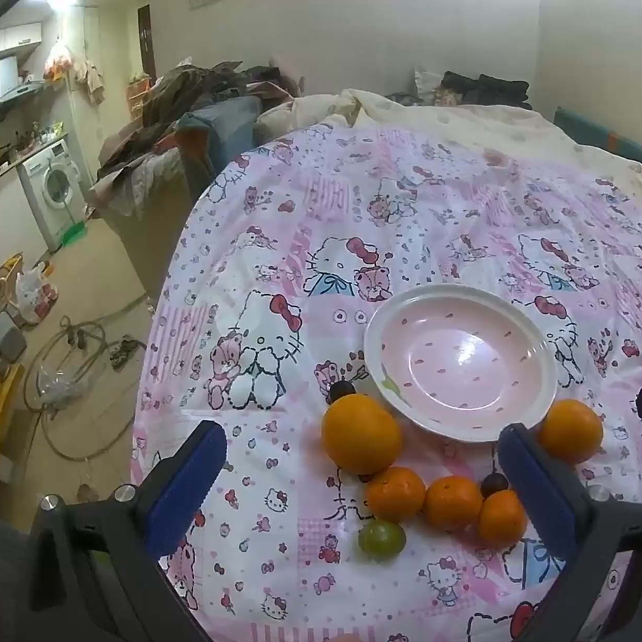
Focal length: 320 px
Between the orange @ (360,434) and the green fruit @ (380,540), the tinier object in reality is the green fruit.
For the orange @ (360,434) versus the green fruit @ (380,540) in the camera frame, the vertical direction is up.
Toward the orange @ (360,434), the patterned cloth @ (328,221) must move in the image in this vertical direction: down.
